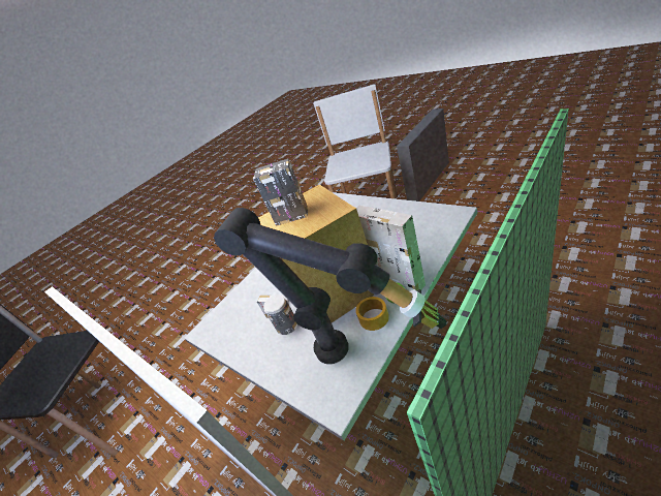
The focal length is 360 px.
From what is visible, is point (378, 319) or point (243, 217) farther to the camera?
point (378, 319)

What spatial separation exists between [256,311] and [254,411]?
2.240 feet

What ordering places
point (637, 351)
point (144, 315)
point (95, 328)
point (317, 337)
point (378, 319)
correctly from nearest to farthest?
1. point (95, 328)
2. point (317, 337)
3. point (378, 319)
4. point (637, 351)
5. point (144, 315)

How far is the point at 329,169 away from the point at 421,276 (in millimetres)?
1468

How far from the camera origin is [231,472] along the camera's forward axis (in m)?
1.507

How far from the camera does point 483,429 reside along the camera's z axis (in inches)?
33.98

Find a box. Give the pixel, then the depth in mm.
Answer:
[394, 245], 1044 mm

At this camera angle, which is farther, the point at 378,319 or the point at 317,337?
the point at 378,319

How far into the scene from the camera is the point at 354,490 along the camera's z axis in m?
1.323

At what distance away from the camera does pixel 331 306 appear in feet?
3.674

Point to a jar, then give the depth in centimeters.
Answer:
(280, 314), 111.0 centimeters

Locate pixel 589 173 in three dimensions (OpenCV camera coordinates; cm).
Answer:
(168.6, -48.8, 232.0)

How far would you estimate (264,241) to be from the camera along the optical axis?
0.802m

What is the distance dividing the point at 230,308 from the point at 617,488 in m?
1.402

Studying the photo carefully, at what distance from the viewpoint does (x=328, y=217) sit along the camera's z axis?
1006 mm

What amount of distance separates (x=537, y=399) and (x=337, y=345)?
90.7cm

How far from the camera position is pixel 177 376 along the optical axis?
79.31 inches

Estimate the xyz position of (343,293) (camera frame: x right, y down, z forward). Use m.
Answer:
(0.041, 0.145, 1.122)

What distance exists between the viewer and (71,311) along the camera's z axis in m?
0.846
